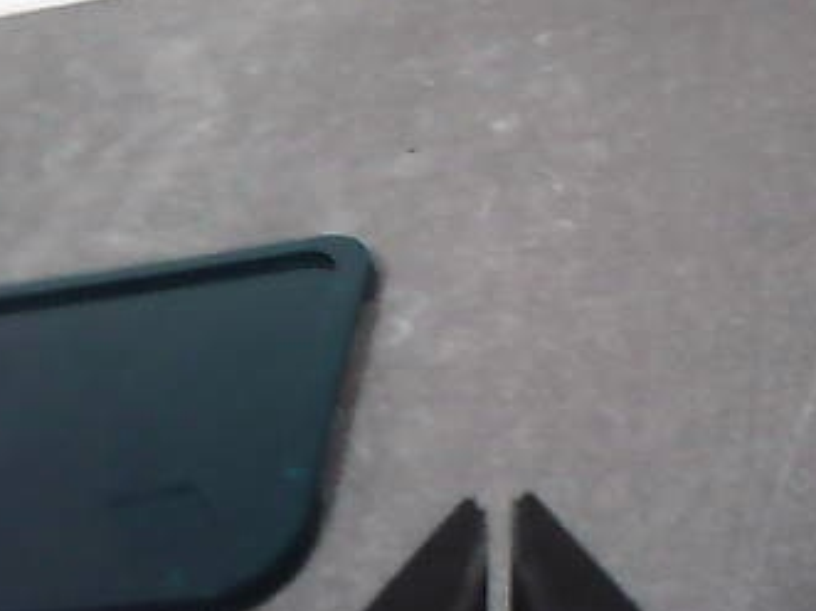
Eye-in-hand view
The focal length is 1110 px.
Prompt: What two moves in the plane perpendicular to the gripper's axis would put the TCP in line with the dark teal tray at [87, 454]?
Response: left 12.3 centimetres; down 10.3 centimetres

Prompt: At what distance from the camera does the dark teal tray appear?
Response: 33.8 centimetres

